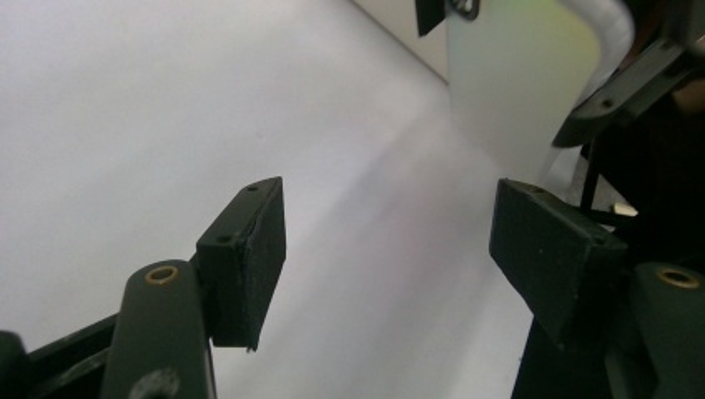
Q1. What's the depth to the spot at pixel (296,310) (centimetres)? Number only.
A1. 21.4

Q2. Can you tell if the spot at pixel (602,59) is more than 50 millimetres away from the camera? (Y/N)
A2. Y

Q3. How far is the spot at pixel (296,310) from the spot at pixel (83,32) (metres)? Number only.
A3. 0.224

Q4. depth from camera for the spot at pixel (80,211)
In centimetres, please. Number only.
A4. 18.9

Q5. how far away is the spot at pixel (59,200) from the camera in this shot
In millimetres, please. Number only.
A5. 187

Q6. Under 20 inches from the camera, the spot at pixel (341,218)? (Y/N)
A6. Y

